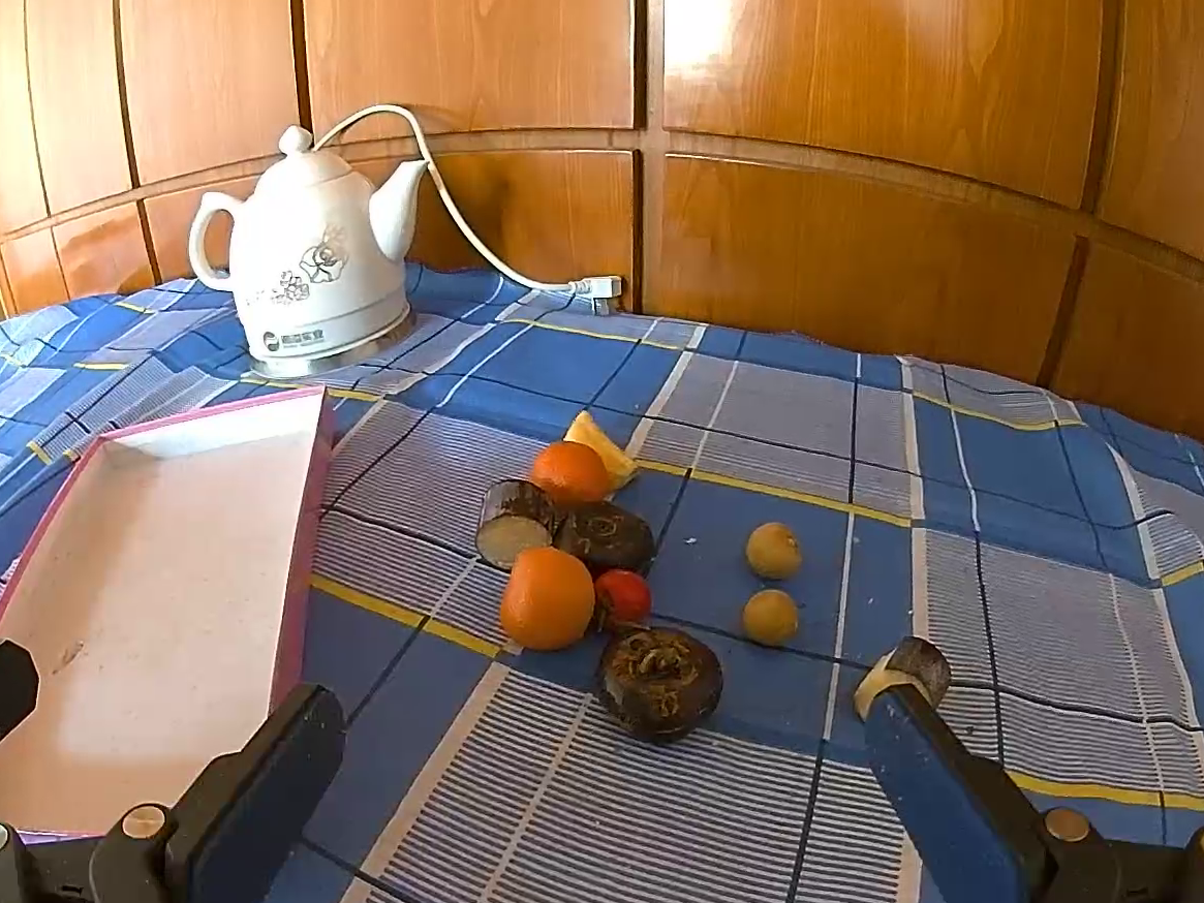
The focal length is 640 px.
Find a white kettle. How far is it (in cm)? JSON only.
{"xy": [315, 273], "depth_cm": 42.1}
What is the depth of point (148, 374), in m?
0.461
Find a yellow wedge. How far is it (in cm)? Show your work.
Location: (600, 438)
Edge pixels: (572, 422), (630, 479)
Apparent size = √((630 − 572)² + (479 − 422)²) = 81 px
Real size ≈ 4.4 cm
Depth = focal length × real size ÷ apparent size = 640 × 4.4 ÷ 81 = 34.8 cm
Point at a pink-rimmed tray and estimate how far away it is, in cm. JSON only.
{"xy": [302, 562], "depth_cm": 26.8}
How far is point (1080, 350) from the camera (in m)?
0.439
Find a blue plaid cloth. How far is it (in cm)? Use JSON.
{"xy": [1083, 562], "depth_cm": 29.4}
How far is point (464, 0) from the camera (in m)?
0.431
